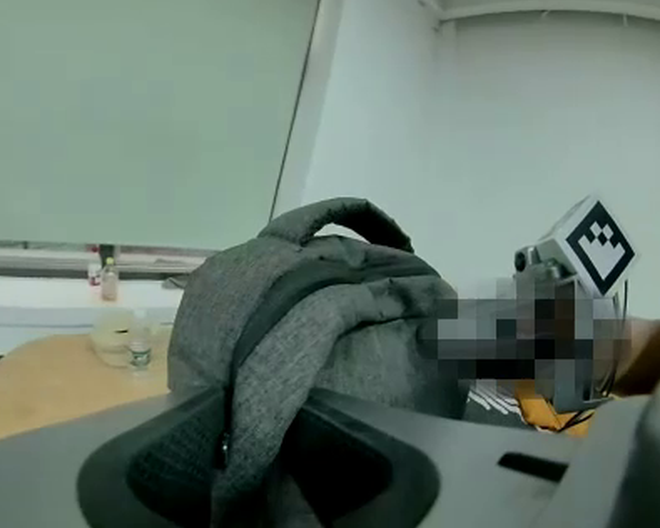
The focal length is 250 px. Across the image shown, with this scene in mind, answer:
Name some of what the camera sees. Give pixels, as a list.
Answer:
- cloth (278,508)

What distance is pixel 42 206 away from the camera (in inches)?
28.76

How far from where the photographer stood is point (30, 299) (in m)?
0.704

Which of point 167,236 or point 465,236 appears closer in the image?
point 167,236

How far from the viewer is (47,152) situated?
67.7 centimetres

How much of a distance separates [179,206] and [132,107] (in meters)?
0.616

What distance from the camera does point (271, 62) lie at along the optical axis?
1345mm

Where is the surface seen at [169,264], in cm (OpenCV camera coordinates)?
(-111.9, 0.5, 153.4)

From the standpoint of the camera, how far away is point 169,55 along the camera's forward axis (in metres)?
0.938

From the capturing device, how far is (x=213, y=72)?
1131 mm

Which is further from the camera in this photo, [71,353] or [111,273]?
[111,273]

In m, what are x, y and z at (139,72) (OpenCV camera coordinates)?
(-0.907, -1.026, 0.867)

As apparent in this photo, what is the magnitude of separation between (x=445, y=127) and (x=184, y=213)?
235.1 centimetres

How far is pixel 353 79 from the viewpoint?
1535 mm

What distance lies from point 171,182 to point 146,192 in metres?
0.155

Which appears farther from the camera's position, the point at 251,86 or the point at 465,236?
the point at 465,236

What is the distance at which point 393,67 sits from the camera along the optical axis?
5.768 feet

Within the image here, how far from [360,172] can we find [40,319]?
87.42 inches
